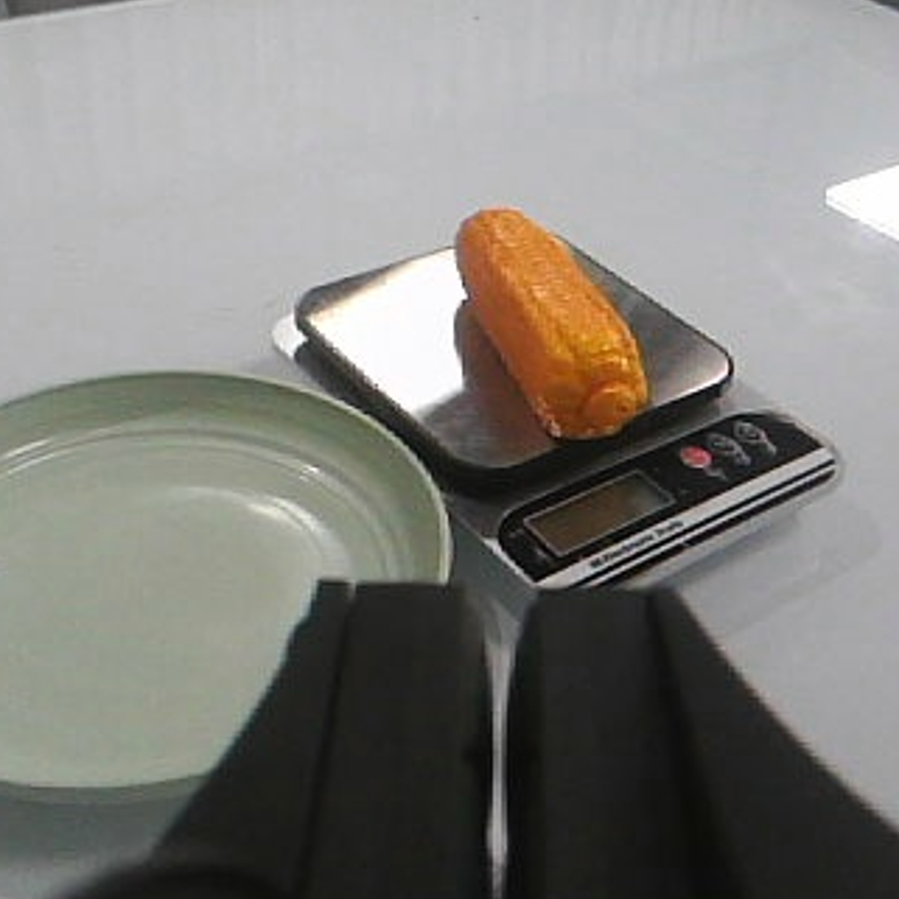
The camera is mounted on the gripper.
How wide should I open the fingers to get around the corn? [millimeters] -> Roughly 44 mm.
depth from camera for the scale
[millimeters] -> Somewhere near 490 mm.
If I'm looking through this camera, how far away is the corn? [millimeters] -> Approximately 484 mm.
